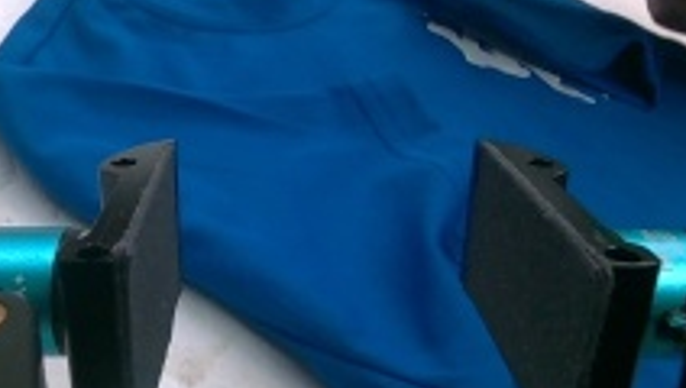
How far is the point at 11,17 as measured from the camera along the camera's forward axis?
0.212 meters

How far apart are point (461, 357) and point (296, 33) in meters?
0.139

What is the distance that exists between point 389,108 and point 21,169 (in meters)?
0.121

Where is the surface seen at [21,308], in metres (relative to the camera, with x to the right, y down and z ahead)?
(-0.033, 0.012, 0.068)

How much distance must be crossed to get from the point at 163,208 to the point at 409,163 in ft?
0.439

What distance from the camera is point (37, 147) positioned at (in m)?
0.167

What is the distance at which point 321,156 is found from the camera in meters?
0.210

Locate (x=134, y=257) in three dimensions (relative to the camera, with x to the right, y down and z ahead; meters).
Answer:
(-0.023, 0.007, 0.077)

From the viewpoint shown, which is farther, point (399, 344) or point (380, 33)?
point (380, 33)

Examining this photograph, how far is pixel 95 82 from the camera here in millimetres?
190

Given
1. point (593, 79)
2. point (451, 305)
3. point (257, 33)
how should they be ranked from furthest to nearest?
1. point (593, 79)
2. point (257, 33)
3. point (451, 305)

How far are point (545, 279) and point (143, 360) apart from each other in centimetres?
5.0

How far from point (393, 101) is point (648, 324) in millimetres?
168

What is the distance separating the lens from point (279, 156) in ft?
0.666

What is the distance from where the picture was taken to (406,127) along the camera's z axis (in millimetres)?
237

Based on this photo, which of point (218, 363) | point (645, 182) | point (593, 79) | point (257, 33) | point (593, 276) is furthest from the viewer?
point (593, 79)

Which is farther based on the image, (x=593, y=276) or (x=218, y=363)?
(x=218, y=363)

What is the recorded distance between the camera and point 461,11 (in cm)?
31.6

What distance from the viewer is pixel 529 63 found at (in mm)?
314

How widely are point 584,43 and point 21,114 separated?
0.250 metres

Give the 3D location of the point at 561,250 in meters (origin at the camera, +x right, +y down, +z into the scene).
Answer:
(0.025, 0.007, 0.086)

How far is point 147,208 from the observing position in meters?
0.086

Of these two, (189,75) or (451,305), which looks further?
(189,75)
